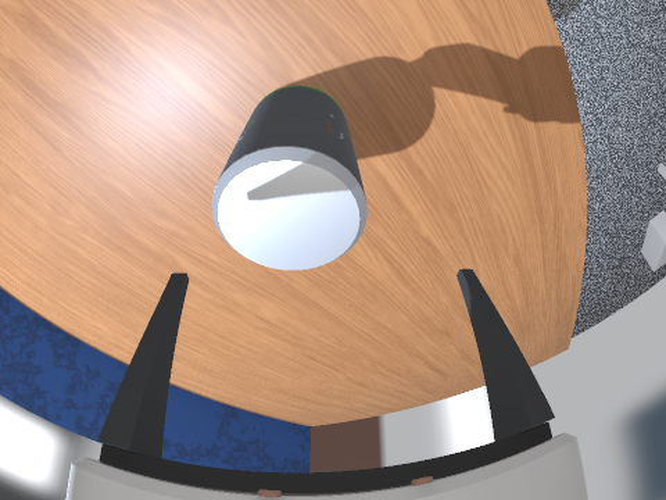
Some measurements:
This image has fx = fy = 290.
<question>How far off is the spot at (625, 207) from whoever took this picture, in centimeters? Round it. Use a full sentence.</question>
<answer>The spot at (625, 207) has a depth from the camera of 146 cm.</answer>
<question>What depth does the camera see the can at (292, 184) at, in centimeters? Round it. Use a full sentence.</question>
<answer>The camera sees the can at (292, 184) at a depth of 12 cm.</answer>
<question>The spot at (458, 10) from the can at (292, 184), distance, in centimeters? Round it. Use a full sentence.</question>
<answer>distance from the spot at (458, 10) to the can at (292, 184) is roughly 17 cm</answer>
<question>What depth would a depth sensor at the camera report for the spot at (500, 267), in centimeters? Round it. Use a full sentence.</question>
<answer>The depth of the spot at (500, 267) is 34 cm.</answer>
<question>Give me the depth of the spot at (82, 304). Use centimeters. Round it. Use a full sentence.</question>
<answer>From the lens, the spot at (82, 304) is about 38 cm away.</answer>
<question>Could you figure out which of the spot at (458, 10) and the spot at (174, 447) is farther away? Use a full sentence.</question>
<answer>Checking the spot at (458, 10) against the spot at (174, 447), the farther from the camera turns out to be the spot at (174, 447).</answer>
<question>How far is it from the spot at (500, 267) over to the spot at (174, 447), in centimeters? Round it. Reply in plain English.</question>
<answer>Straight-line distance, the spot at (500, 267) to the spot at (174, 447): 85 cm.</answer>
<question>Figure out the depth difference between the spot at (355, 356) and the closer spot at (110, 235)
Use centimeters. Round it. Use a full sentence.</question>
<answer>Seen from the camera, the spot at (355, 356) lies further off than the spot at (110, 235) by about 23 cm.</answer>
